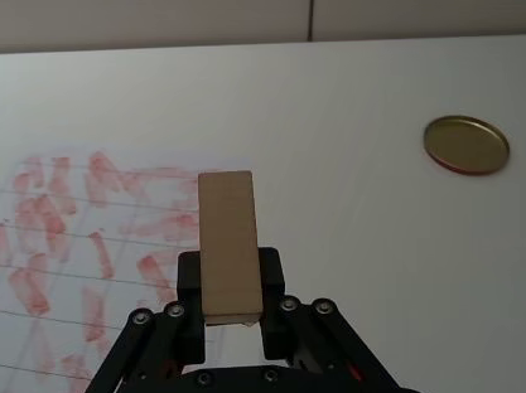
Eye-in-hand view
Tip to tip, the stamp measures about 1.9 inches.
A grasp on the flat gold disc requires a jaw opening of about 2.5 inches.
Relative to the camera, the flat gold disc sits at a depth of 15.6 inches.
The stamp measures 0.7 inches across.
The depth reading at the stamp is 6.3 inches.
